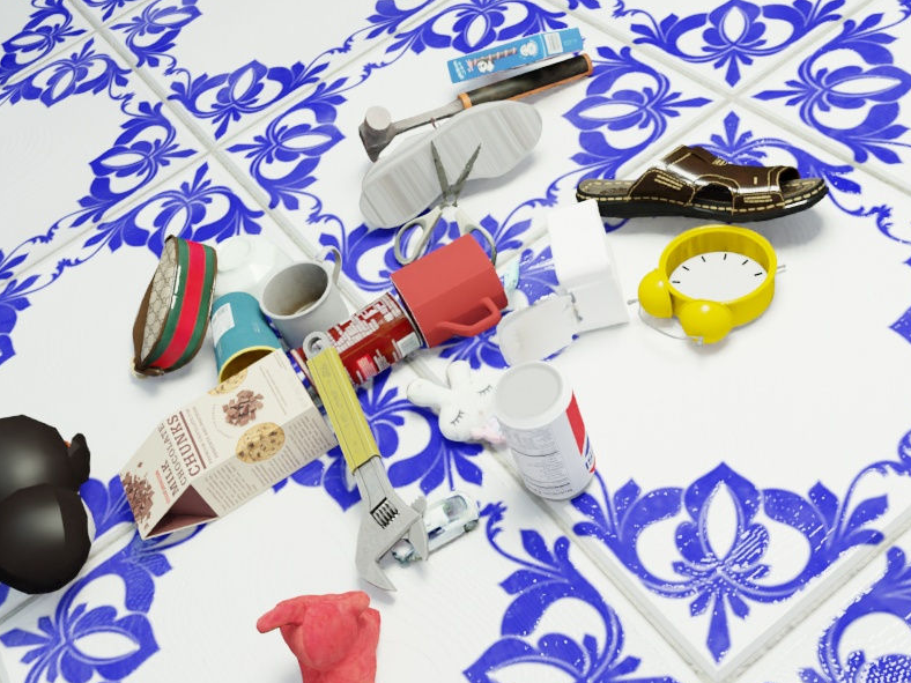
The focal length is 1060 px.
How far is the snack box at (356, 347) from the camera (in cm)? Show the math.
Edges: (302, 383), (410, 316)
Actual size parallel to the image plane ~ 13.3 cm
Size in pixels = sqrt((410 - 302)**2 + (383 - 316)**2) = 127 px
Depth = focal length * actual size / size in pixels = 1060 * 13.3 / 127 = 111.0 cm
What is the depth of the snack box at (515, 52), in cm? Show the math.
Edges: (448, 72), (581, 36)
Actual size parallel to the image plane ~ 17.3 cm
Size in pixels = sqrt((581 - 448)**2 + (72 - 36)**2) = 138 px
Depth = focal length * actual size / size in pixels = 1060 * 17.3 / 138 = 132.9 cm
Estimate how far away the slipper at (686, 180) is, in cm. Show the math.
Edges: (580, 181), (826, 193)
Actual size parallel to the image plane ~ 25.8 cm
Size in pixels = sqrt((826 - 580)**2 + (193 - 181)**2) = 246 px
Depth = focal length * actual size / size in pixels = 1060 * 25.8 / 246 = 111.2 cm
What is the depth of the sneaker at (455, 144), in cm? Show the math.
Edges: (359, 204), (540, 115)
Actual size parallel to the image plane ~ 24.0 cm
Size in pixels = sqrt((540 - 359)**2 + (204 - 115)**2) = 202 px
Depth = focal length * actual size / size in pixels = 1060 * 24.0 / 202 = 125.9 cm
